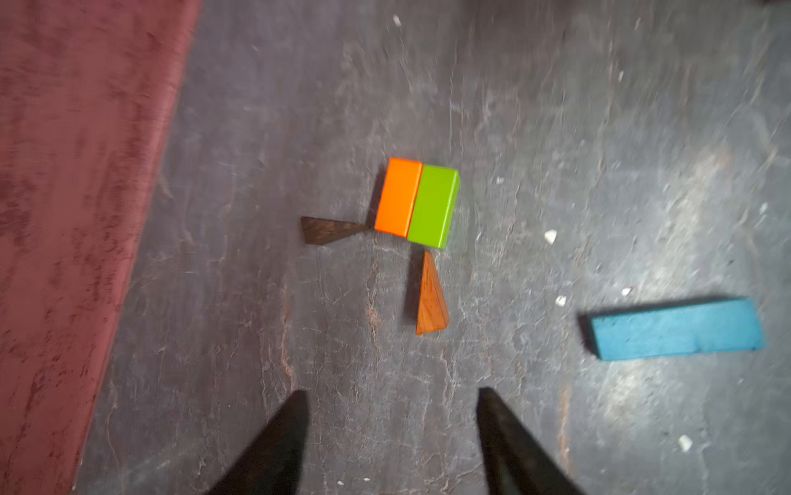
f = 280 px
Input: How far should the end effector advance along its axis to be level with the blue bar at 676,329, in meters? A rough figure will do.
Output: about 0.08 meters
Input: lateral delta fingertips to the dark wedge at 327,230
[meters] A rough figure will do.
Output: left by 0.06 meters
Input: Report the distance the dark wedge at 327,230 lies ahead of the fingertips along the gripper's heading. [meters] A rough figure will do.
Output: about 0.17 meters
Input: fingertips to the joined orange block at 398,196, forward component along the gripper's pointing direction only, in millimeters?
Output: about 165 millimeters
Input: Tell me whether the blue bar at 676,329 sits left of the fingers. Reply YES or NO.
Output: NO
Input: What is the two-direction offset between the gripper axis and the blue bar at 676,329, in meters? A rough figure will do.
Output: right by 0.19 meters, down by 0.04 meters
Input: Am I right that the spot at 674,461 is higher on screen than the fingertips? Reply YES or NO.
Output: NO
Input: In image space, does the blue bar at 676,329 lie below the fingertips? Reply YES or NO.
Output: NO
